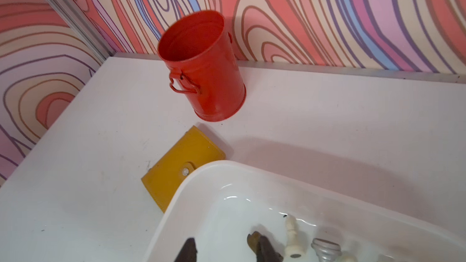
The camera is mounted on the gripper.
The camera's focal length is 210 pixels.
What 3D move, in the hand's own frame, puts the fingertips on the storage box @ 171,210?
6.0cm left, 8.3cm down and 9.9cm forward
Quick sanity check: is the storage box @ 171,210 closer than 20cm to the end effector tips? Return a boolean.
True
